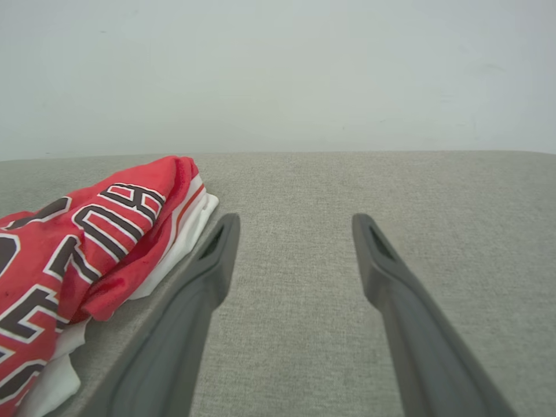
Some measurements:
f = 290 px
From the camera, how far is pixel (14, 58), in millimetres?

537 millimetres or so.

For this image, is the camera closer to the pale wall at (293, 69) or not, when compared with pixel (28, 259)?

No.

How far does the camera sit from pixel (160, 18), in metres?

I'd estimate 0.459 metres.

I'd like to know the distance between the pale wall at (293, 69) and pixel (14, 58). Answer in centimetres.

approx 53.9 centimetres

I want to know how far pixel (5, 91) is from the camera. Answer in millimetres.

Looks like 584 millimetres.

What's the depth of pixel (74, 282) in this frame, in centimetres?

Maybe 17.0 centimetres.

